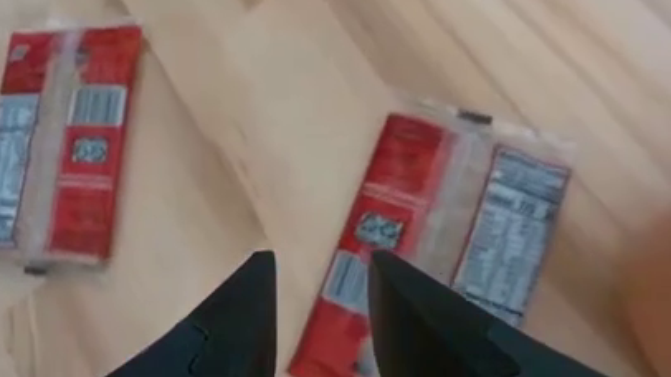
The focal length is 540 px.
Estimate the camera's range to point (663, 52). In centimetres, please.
32.1 centimetres

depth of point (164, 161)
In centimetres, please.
34.2 centimetres

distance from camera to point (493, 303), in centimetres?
29.0 centimetres

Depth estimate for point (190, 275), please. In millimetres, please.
323 millimetres

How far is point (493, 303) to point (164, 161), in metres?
0.215 metres

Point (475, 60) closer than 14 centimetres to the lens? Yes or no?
no

